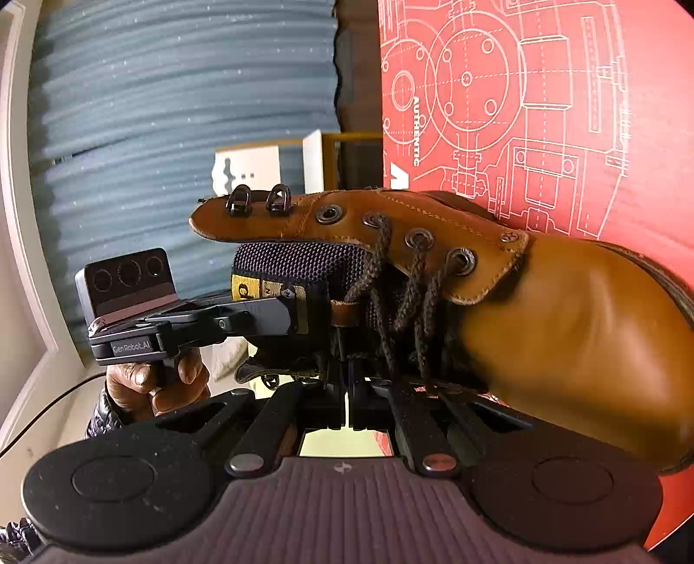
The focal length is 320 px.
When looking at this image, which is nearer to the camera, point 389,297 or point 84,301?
point 389,297

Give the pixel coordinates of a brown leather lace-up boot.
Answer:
(542, 330)

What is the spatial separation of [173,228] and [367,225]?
92.25 inches

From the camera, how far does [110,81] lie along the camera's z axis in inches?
57.04

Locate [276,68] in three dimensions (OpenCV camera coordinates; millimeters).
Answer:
(-494, -1621, 1873)

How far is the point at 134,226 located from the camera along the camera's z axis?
1943 millimetres

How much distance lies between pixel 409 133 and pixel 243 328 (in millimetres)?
238

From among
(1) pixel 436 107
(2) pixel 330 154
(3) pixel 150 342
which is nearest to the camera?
(3) pixel 150 342

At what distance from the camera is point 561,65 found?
0.372ft

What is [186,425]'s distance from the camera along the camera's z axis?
0.07 meters

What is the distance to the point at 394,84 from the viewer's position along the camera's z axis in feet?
0.91

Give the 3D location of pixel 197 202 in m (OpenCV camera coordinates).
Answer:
(-1.050, -0.657, 2.063)

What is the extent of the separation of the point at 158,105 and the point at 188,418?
2451 millimetres

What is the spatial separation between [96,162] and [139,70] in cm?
72.6

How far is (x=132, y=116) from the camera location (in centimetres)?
164.1

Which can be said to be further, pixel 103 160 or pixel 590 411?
pixel 103 160

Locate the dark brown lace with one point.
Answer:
[408,300]

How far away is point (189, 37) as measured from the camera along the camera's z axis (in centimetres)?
153.9

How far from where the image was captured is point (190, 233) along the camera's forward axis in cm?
212.2
